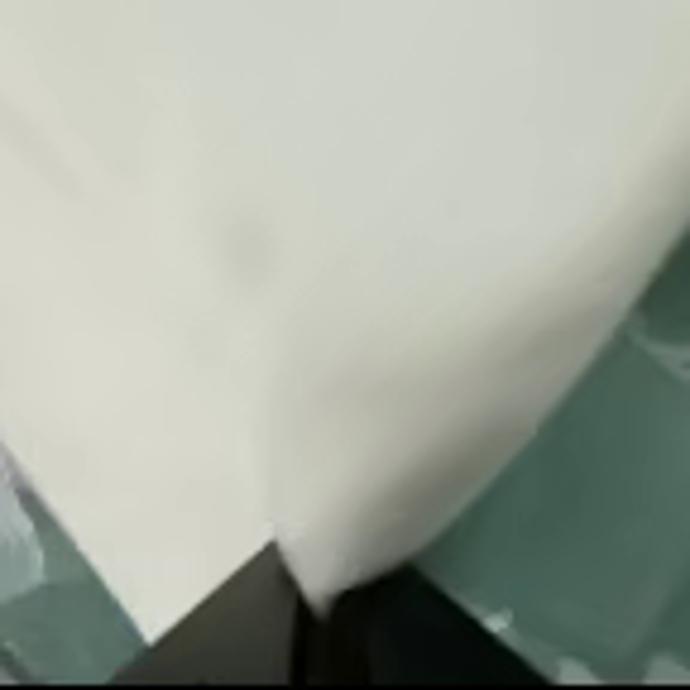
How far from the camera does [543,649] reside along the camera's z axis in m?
0.21

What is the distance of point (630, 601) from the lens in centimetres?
18.8

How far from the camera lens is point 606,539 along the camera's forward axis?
0.19 meters

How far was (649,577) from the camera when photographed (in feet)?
0.60

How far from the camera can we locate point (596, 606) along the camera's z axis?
19.5 centimetres

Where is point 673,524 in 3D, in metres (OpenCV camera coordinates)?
(0.052, 0.028, 0.175)

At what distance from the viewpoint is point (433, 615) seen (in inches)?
5.92

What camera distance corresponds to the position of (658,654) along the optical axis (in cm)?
18.8

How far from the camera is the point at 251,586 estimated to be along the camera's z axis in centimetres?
16.0

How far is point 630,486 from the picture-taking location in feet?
0.58
